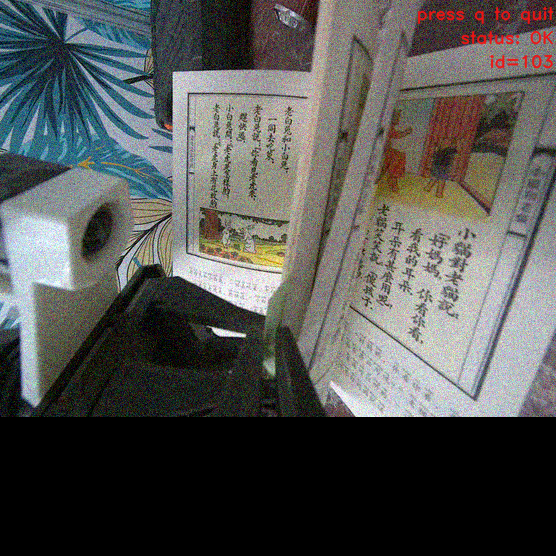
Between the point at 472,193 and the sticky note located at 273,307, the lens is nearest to the sticky note located at 273,307.
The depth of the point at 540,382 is 11.7 centimetres.
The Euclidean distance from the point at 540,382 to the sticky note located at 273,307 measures 13.3 centimetres.
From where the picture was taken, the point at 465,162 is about 12.8 centimetres away.
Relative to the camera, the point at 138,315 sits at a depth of 11.7 centimetres.
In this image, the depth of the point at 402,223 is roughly 15.5 centimetres.
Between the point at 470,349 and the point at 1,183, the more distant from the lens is the point at 470,349.
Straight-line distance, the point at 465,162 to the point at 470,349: 9.4 centimetres.
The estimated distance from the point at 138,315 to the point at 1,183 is 7.9 centimetres.
